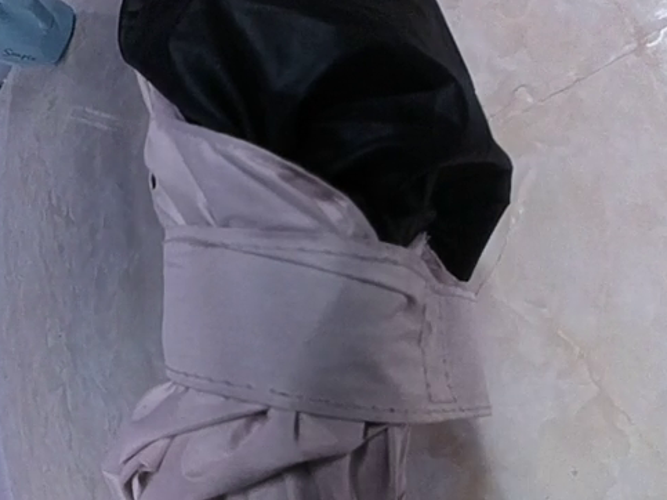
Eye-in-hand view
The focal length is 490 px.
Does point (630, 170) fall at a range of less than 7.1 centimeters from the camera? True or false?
false
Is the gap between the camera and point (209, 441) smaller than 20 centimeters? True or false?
true
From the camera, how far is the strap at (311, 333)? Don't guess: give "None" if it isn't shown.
6.8 centimeters
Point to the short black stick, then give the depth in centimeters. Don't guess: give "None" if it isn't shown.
None
